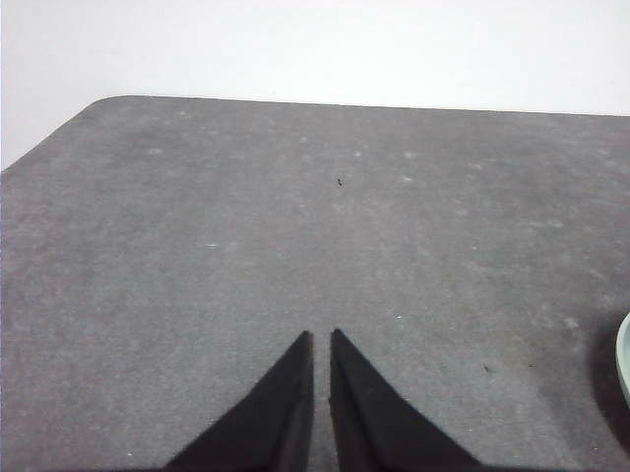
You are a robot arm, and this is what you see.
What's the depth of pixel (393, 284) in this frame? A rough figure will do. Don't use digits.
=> thirty-three centimetres
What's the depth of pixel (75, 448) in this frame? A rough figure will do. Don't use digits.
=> twenty-one centimetres
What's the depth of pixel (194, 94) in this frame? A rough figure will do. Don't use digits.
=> sixty-eight centimetres
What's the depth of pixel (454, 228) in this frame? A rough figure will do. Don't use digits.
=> forty-one centimetres
